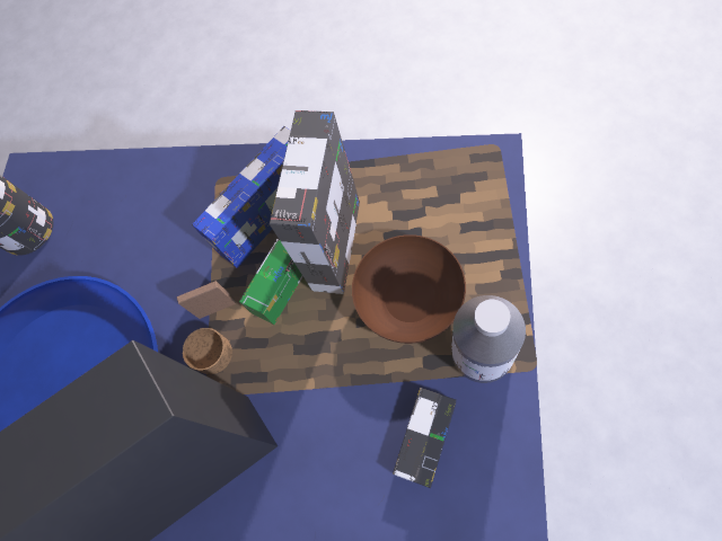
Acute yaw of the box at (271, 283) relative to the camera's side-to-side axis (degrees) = 62°
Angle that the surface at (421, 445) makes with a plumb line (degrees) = 90°
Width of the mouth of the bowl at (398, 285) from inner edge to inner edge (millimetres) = 120 millimetres
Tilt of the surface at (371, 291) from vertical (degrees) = 54°
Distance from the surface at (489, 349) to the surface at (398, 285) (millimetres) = 172 millimetres
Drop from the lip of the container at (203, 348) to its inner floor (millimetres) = 23 millimetres
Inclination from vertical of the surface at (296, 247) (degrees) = 0°
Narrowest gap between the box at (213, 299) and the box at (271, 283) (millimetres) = 23 millimetres
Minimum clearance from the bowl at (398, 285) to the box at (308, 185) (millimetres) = 16 millimetres
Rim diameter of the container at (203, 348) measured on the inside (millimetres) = 45 millimetres
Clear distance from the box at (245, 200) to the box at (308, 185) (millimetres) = 33 millimetres
